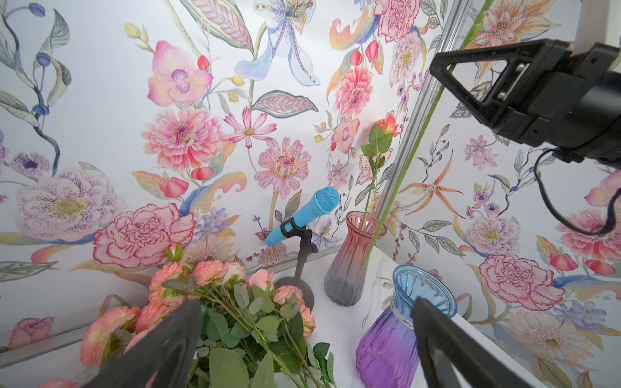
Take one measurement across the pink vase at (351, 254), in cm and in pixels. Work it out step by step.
Actual size ≈ 22.1 cm
Opposite edges: (338, 303), (363, 214)
Size in the image = √((363 − 338)² + (303 − 214)²) = 92 px
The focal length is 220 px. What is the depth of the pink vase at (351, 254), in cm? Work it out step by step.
Depth = focal length × actual size ÷ size in the image = 220 × 22.1 ÷ 92 = 52.8 cm
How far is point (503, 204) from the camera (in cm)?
59.7
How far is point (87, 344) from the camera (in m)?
0.297
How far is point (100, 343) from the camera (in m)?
0.302
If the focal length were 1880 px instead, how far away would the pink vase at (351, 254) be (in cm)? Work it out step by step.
Depth = focal length × actual size ÷ size in the image = 1880 × 22.1 ÷ 92 = 451.6 cm
